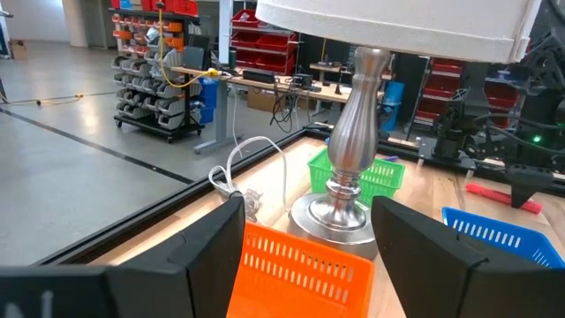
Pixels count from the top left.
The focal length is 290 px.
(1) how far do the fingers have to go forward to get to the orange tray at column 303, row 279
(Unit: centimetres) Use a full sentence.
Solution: The gripper's remaining advance to be level with the orange tray at column 303, row 279 is 14.0 cm.
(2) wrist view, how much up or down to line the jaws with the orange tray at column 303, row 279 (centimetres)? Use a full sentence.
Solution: In the tool frame, the up-or-down offset from the tool line to the orange tray at column 303, row 279 is 16.0 cm down.
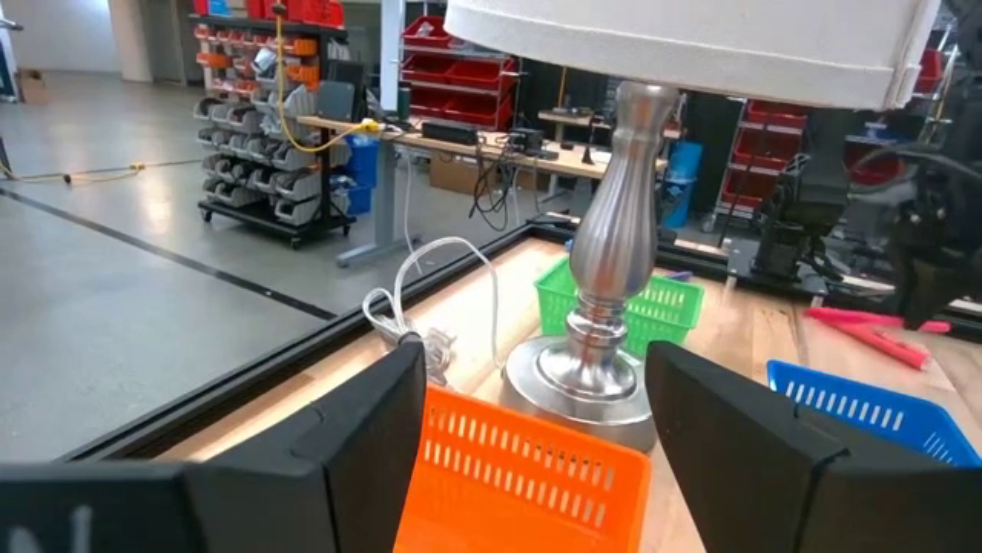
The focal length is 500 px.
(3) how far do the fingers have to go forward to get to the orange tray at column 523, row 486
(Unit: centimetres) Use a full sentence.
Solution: The gripper's remaining advance to be level with the orange tray at column 523, row 486 is 14.1 cm.
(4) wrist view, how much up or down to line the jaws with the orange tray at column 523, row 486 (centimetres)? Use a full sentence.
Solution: In the tool frame, the up-or-down offset from the tool line to the orange tray at column 523, row 486 is 16.1 cm down.
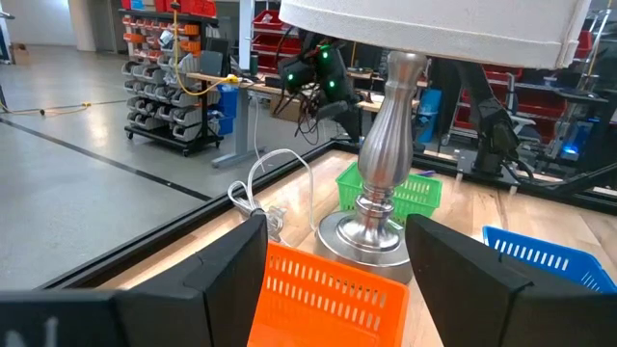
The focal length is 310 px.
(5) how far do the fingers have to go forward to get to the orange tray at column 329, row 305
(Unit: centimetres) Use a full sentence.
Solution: The gripper's remaining advance to be level with the orange tray at column 329, row 305 is 14.1 cm.
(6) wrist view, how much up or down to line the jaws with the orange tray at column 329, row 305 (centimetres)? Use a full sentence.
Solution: In the tool frame, the up-or-down offset from the tool line to the orange tray at column 329, row 305 is 16.1 cm down.
